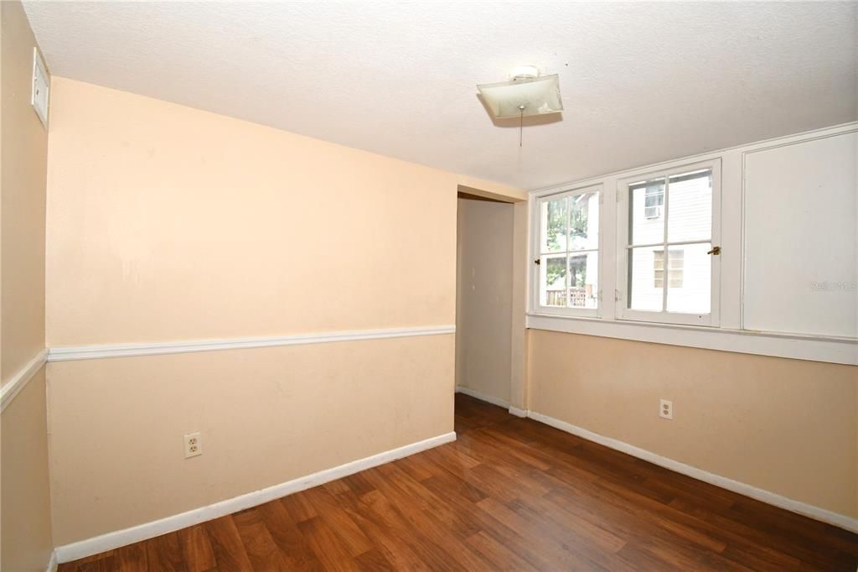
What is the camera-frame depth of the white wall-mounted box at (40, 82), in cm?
147.8
